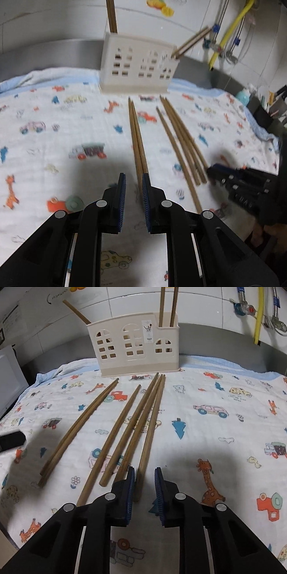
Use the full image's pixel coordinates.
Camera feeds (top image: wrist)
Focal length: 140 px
(1) Tell me whether the cream house-shaped holder @ (139, 64) is closer to the camera than the point at (58, 106).
Solution: no
(2) How far is the point at (160, 181) from where the picture was taken (mm)? Just the number.
Solution: 185
(3) How far back from the lens is the point at (205, 93) (mm)? Just the number.
Solution: 503
(4) whether the point at (156, 230) is farther from the viewer than the point at (51, 77)
Solution: no
(5) The point at (73, 193) is how far from the camera (mm)? Just the number.
Solution: 138
(6) Based on this photo, what's the distance between the cream house-shaped holder @ (139, 64) and the point at (51, 77) (mm)? Just the number.
Solution: 235
